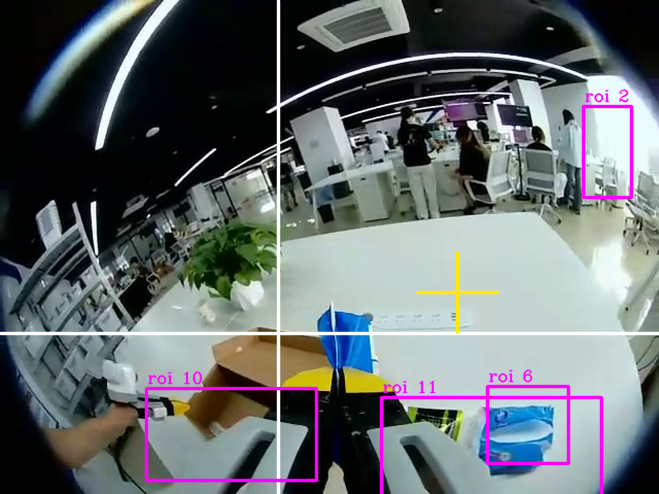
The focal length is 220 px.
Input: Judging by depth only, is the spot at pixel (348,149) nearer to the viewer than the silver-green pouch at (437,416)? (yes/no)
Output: No
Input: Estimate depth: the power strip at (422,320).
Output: Depth: 18.0 inches.
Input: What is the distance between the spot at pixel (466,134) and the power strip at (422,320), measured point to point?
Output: Roughly 95.0 inches.
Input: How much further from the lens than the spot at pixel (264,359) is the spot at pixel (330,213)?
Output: 137.6 inches farther.
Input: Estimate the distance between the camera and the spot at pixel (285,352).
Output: 18.4 inches.
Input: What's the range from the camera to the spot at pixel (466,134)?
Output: 70.2 inches, roughly.
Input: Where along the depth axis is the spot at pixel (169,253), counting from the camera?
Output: 171.1 inches, roughly.
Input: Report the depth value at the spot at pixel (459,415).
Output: Approximately 9.8 inches.
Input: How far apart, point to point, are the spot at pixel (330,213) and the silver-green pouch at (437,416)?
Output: Approximately 152.5 inches.
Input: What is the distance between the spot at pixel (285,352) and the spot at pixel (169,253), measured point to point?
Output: Approximately 225.9 inches.
